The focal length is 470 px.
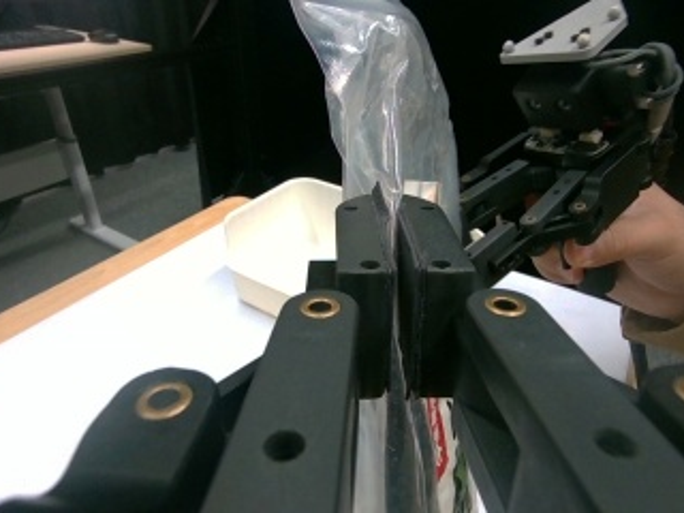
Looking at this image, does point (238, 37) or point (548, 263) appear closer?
point (548, 263)

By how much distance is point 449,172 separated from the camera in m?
0.140

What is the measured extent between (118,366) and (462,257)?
411mm

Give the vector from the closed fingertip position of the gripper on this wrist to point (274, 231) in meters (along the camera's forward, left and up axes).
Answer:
(0.421, 0.084, 0.023)

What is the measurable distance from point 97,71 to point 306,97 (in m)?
0.556

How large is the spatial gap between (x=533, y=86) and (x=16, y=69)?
4.095ft

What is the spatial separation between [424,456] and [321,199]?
1.481 ft

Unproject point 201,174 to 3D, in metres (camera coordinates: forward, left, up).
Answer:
(1.595, 0.477, 0.281)

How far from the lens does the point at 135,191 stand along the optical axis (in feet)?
7.261

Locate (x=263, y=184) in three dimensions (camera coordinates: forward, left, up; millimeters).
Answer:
(1559, 260, 239)

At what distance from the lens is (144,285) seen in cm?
52.0

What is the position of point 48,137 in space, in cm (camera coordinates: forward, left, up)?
(189.9, 118.9, 48.1)

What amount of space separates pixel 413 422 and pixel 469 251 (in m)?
0.126

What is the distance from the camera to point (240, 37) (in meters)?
1.304

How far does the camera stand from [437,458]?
4.11 inches

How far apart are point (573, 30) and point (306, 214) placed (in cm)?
36.7

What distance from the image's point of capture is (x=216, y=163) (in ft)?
5.146

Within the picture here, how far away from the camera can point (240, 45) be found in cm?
131.4

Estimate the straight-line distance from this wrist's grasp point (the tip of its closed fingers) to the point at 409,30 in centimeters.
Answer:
6.9

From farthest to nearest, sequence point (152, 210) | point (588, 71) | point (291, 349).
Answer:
point (152, 210) → point (588, 71) → point (291, 349)

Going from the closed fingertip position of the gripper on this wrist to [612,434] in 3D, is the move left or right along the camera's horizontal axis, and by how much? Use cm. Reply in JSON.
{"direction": "right", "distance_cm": 2.3}

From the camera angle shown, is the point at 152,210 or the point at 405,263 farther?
the point at 152,210

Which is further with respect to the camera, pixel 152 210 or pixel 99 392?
pixel 152 210

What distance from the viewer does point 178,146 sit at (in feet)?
8.595

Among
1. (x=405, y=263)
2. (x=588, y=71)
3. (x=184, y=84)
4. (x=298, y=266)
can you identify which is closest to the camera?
(x=405, y=263)

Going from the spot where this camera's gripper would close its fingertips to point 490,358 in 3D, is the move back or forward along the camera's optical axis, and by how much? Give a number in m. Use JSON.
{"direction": "back", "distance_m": 0.040}

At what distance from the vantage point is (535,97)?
25.2 cm
